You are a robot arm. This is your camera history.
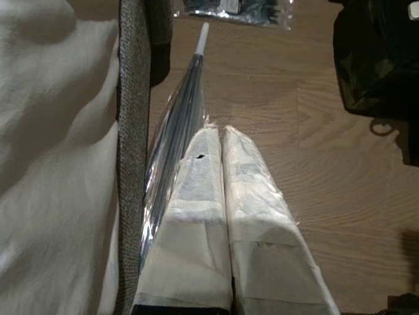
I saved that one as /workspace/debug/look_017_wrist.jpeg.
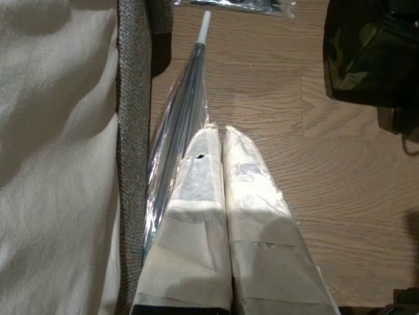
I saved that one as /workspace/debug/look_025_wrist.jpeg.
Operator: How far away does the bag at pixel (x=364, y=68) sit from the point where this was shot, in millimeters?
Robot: The depth is 610 mm.
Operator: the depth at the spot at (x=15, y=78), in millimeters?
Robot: Depth: 166 mm.
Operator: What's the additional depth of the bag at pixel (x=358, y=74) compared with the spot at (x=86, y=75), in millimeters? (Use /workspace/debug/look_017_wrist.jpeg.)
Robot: 404 mm farther.
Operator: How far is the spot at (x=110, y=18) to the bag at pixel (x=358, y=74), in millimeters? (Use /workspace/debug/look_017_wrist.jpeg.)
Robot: I get 472 mm.
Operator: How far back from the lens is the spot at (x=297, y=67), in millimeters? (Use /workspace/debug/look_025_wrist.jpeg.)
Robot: It's roughly 691 mm from the lens.
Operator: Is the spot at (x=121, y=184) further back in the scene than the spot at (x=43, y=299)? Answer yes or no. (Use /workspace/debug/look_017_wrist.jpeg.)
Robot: yes
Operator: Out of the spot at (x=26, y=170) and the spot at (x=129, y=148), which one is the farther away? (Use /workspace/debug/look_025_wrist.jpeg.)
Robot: The spot at (x=129, y=148) is deeper.
